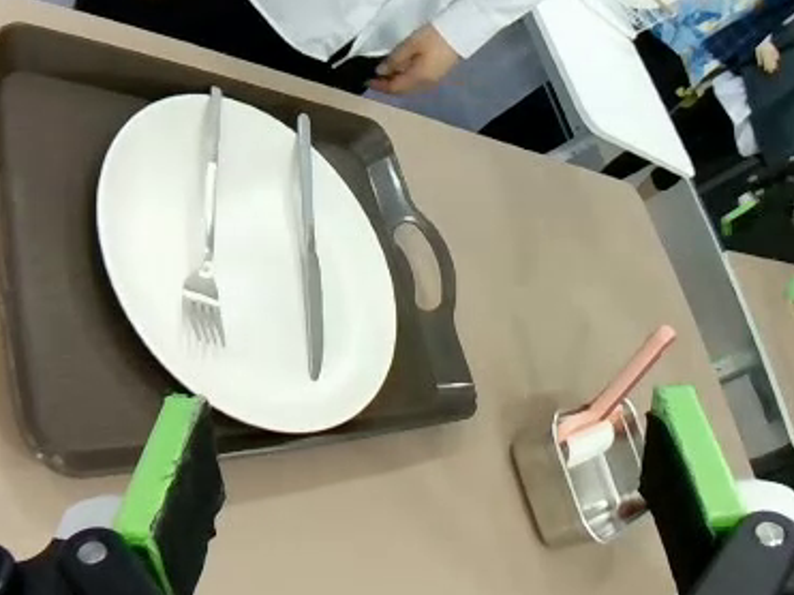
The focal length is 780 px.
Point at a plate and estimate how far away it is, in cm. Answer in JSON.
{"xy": [253, 382], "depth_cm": 48.0}
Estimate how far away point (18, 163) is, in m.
0.431
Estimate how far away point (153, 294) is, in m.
0.452
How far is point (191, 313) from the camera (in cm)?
47.0
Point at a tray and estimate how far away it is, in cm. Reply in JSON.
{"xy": [90, 386], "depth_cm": 40.4}
